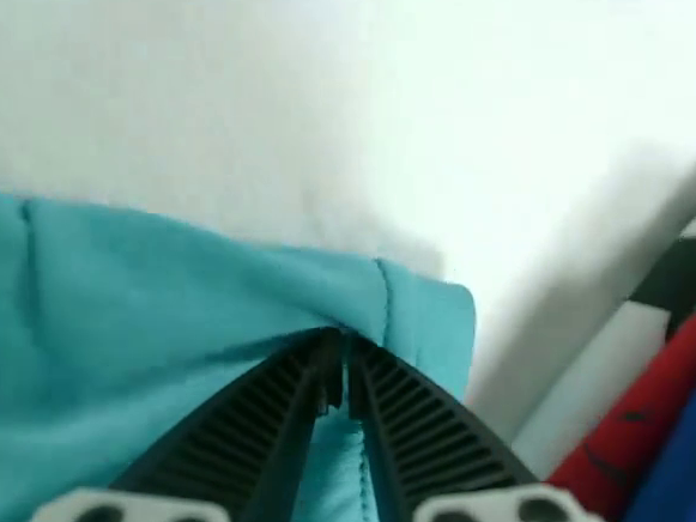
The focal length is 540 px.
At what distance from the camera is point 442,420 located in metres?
0.099

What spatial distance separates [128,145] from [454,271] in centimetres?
8.3

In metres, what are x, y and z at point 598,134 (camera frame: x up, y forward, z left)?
(0.032, 0.137, -0.064)

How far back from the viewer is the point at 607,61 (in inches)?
5.28

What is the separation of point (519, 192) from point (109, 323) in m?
0.103

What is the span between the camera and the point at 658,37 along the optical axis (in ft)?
0.441

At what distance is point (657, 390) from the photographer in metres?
0.117

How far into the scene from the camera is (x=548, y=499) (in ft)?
0.246

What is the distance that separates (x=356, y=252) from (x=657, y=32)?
0.094 m

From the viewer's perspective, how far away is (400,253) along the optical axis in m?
0.136

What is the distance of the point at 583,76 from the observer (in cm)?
13.4

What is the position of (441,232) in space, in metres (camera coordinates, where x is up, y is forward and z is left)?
(0.007, 0.136, -0.024)

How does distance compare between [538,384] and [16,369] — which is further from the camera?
[538,384]

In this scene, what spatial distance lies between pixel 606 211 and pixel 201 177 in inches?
4.04

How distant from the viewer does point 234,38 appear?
0.125 metres

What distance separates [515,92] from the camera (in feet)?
0.436

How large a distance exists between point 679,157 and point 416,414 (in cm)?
10.1

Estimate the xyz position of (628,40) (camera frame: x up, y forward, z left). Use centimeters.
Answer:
(5.5, 13.4, -7.0)
